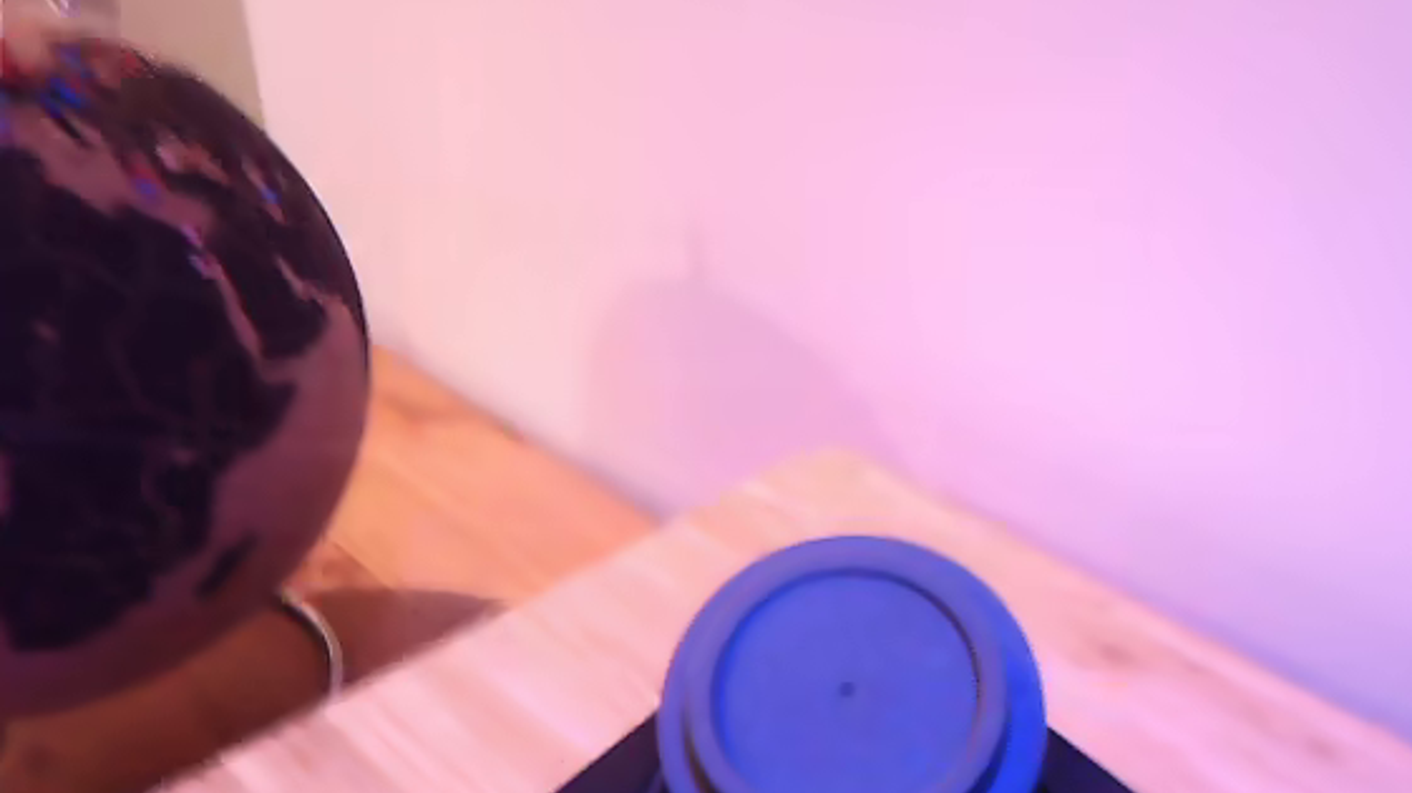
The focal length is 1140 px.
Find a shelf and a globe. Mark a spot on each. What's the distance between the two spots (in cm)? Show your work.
Shelf: pixel (1209, 761), depth ≈ 35.3 cm
Globe: pixel (142, 358), depth ≈ 34.6 cm
Gap across the image ≈ 34.6 cm
Depth gap = 35.3 − 34.6 = 0.7 cm
Distance = √(gap across the image² + depth gap²) = √(34.6² + 0.7²) = 34.6 cm
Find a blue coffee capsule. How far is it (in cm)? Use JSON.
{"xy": [851, 723], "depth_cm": 10.2}
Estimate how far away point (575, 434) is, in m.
0.70
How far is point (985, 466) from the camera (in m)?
0.50
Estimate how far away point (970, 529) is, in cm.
44.9
